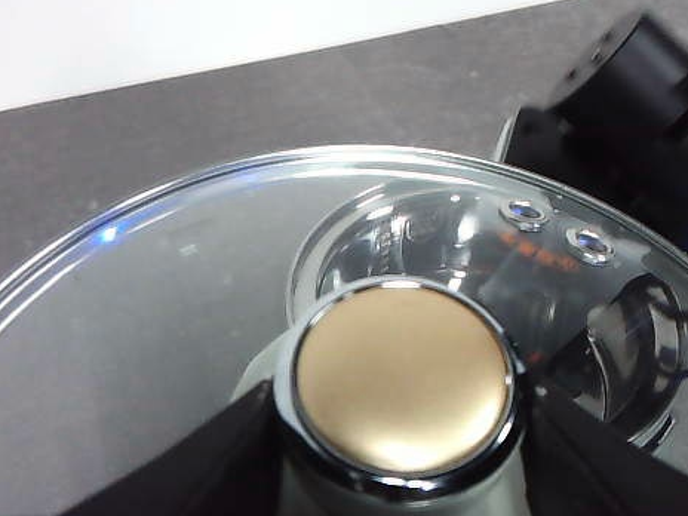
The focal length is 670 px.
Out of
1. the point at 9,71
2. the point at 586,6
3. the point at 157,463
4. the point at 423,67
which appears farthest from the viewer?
the point at 586,6

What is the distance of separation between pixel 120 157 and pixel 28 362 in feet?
1.929

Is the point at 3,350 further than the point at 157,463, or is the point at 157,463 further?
the point at 3,350

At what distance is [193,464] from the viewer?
95 mm

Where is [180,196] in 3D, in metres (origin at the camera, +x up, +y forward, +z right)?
(0.017, 0.187, -0.044)

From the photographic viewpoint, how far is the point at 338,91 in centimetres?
80.1

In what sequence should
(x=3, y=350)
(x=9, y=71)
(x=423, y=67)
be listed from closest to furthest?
(x=3, y=350), (x=9, y=71), (x=423, y=67)

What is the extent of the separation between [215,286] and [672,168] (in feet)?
0.672

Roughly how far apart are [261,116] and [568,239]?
62.1 cm

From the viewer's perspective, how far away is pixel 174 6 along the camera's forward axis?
0.749m

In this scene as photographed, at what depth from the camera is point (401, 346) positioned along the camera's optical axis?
0.366 ft

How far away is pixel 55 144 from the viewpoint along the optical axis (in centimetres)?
74.6

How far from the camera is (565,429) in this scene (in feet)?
0.330

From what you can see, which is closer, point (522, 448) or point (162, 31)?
point (522, 448)

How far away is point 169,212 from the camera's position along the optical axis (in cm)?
18.7

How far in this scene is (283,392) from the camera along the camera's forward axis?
0.109 metres

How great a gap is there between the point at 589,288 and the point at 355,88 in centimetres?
65.4

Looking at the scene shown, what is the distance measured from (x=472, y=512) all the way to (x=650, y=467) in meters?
0.033

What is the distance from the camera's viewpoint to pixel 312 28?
2.704ft

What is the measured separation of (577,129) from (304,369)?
9.09 inches

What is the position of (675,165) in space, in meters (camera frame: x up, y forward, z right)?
(0.040, 0.280, 0.143)

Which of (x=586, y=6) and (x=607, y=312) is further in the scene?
(x=586, y=6)

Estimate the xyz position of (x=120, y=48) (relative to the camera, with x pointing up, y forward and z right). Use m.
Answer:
(0.228, 0.758, -0.241)
